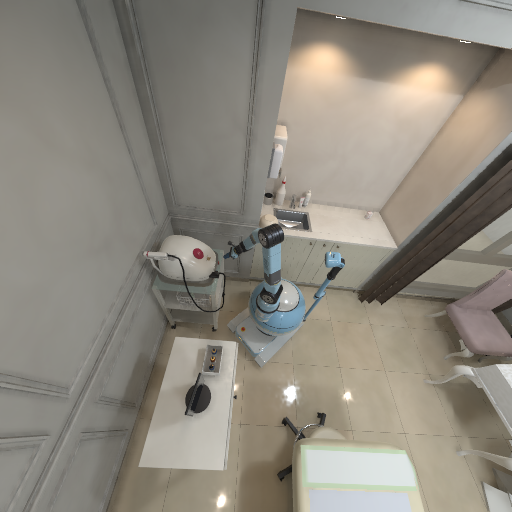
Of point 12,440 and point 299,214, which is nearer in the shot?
point 12,440

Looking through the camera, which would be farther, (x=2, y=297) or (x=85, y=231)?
(x=85, y=231)

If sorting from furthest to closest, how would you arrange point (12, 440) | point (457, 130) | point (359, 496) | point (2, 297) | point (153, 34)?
point (457, 130) > point (359, 496) > point (153, 34) > point (12, 440) > point (2, 297)

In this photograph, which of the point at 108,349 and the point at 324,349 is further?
the point at 324,349

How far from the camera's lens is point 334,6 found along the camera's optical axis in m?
0.904

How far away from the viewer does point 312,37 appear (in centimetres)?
135.4

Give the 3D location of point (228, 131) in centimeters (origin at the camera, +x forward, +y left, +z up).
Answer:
(131.0, 17.5, 79.2)

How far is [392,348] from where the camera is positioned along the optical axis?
2.348m

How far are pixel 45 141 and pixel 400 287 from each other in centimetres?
299.7

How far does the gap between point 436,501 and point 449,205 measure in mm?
2338

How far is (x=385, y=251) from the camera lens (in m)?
2.111

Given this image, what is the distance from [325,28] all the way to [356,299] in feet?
8.551

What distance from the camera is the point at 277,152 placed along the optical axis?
59.21 inches

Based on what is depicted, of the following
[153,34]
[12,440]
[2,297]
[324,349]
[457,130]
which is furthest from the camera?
[324,349]

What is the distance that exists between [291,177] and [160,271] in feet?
5.036

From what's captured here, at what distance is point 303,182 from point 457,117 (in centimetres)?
123.7

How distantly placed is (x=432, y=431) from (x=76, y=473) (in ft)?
8.935

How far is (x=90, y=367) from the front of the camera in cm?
104.5

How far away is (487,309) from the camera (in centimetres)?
228.9

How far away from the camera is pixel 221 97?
117.5 cm

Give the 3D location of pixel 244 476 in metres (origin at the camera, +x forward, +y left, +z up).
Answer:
(1.575, 0.088, -1.686)

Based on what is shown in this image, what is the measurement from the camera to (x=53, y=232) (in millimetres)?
760

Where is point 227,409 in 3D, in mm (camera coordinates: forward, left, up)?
(1140, 158, -850)
